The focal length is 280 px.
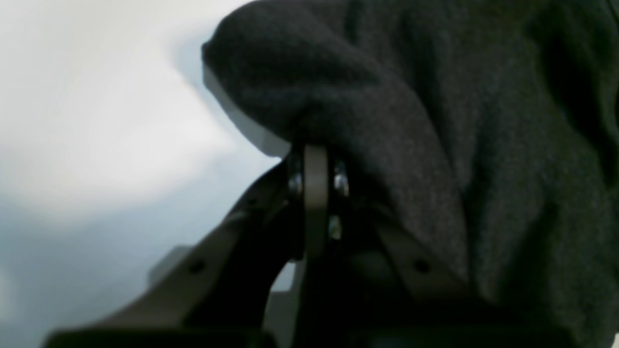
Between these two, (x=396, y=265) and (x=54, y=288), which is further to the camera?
(x=54, y=288)

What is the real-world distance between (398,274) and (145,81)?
0.12m

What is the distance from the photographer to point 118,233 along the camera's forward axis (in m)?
0.12

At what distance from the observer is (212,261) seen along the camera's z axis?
0.07 metres

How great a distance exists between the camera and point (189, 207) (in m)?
0.12

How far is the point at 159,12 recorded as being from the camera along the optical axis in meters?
0.12

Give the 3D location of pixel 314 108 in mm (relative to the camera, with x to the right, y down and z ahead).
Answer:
(2, -24, 104)

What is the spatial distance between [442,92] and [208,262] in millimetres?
119

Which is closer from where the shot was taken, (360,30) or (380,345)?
(380,345)

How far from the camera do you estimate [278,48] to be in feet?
0.35

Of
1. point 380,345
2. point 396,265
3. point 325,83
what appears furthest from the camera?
point 325,83

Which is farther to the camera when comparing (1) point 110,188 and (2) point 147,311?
(1) point 110,188

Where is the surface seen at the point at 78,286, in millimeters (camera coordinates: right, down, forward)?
(-92, 45, 112)

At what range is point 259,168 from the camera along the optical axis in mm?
125

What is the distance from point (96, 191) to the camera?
0.11 meters

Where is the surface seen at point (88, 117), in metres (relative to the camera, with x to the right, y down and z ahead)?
(-0.089, -0.022, 0.114)

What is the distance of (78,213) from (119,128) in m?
0.04

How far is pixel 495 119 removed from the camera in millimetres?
137

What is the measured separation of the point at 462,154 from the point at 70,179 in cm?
16.9

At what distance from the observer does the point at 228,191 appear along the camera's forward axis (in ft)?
0.40

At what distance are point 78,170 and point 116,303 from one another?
55mm

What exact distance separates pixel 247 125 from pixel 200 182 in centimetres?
3.1

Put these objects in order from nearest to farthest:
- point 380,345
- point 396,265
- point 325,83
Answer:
1. point 380,345
2. point 396,265
3. point 325,83
